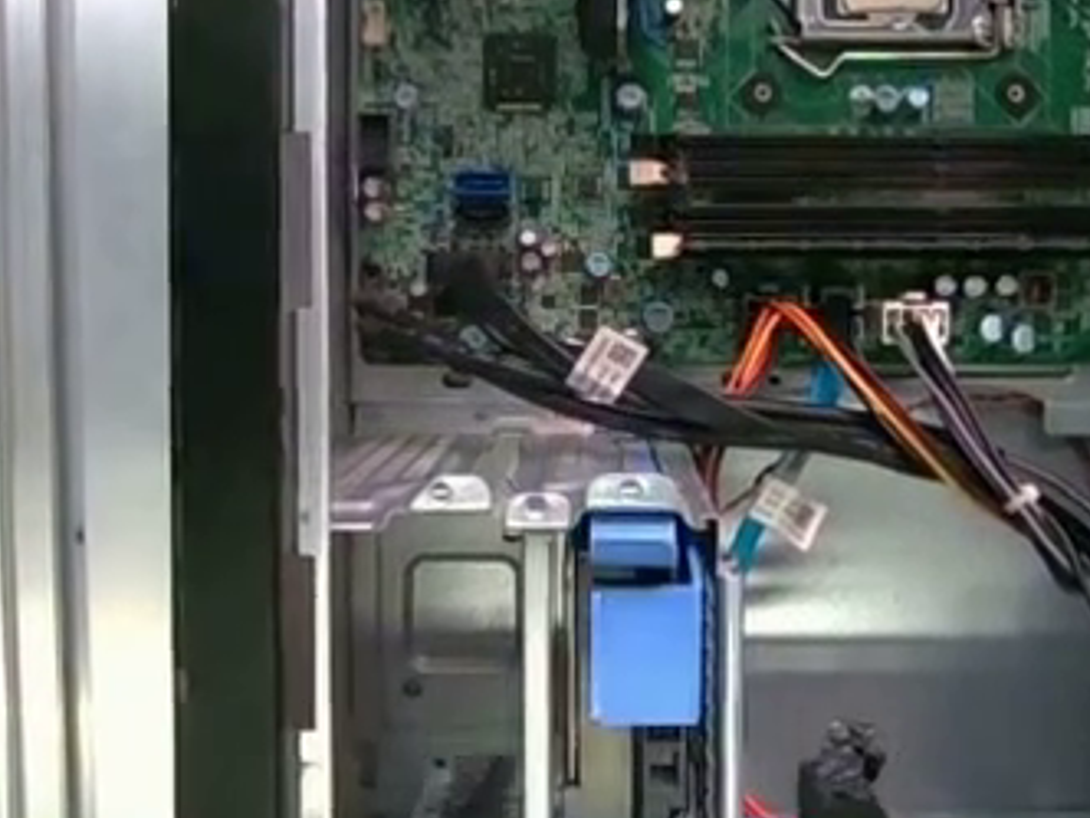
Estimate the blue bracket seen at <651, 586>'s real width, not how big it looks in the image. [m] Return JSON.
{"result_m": 0.022}
